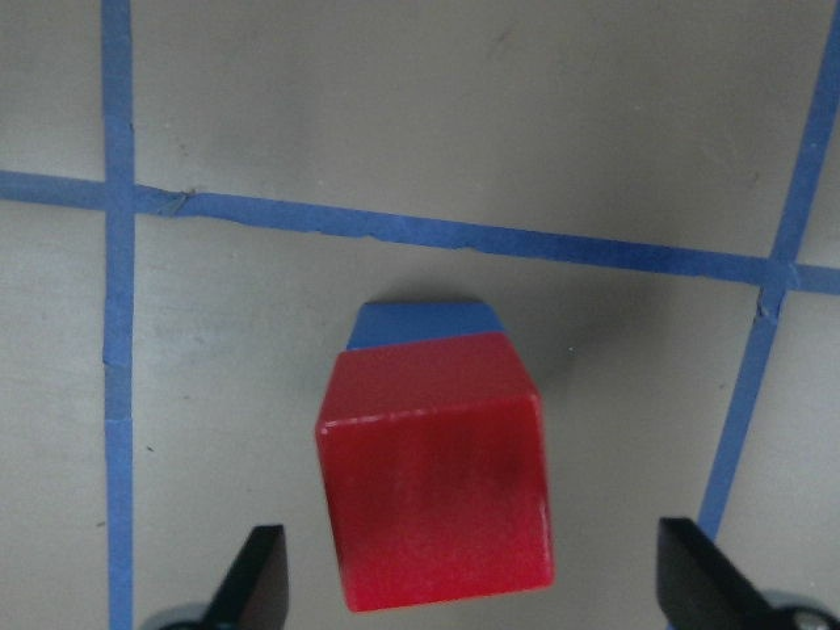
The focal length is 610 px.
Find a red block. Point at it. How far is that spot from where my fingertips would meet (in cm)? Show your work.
Where the fingertips would meet: pixel (467, 534), depth ≈ 16.0 cm
Red block: pixel (429, 429), depth ≈ 12.8 cm
Forward = object depth - fingertip depth = 12.8 - 16.0 = -3.2 cm
Right of the fingertips ≈ -1.0 cm
Down from the fingertips ≈ -3.4 cm
Distance = sqrt(forward^2 + right^2 + down^2) = sqrt((-3.2)^2 + (-1.0)^2 + (-3.4)^2) = 4.8 cm
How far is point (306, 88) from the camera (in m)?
0.203
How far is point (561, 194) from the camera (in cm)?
21.4
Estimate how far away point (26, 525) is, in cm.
24.3
